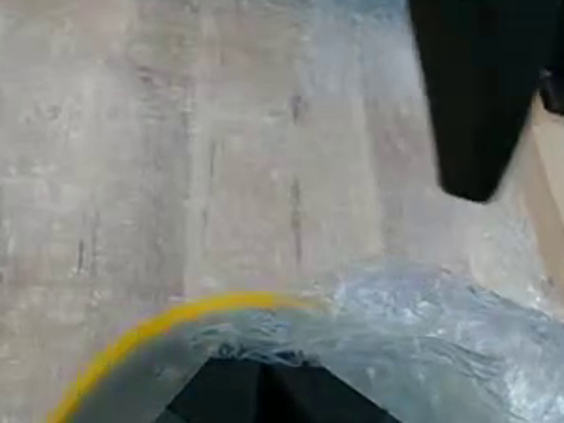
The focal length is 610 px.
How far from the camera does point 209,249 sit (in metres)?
0.25

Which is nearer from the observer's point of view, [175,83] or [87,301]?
[87,301]

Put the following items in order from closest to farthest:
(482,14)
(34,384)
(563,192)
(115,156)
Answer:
1. (482,14)
2. (34,384)
3. (115,156)
4. (563,192)

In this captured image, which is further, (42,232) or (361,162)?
(361,162)

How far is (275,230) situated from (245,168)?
0.04 metres

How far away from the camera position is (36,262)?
216 mm

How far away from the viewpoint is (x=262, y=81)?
0.32 m

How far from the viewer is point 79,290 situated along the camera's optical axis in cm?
21.7

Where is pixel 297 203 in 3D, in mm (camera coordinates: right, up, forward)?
(6, 3, 286)

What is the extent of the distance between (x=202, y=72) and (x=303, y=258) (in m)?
0.11

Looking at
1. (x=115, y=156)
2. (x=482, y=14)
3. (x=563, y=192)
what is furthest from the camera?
(x=563, y=192)

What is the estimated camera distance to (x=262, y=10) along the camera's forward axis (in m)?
0.36

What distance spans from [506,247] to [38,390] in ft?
0.80

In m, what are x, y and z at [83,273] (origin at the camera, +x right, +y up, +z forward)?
(-0.075, -0.023, 0.221)

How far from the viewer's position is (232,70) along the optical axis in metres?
0.32

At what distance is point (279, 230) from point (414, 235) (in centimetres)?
7.3

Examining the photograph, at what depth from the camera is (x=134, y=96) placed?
282 mm

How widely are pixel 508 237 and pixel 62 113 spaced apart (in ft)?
0.76

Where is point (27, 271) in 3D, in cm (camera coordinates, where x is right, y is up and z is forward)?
(-9.3, -2.2, 21.2)

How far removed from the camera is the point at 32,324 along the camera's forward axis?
20.2cm

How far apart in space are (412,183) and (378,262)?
6.0 cm

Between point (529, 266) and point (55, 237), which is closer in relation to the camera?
point (55, 237)

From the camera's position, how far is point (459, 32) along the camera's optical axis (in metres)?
0.10
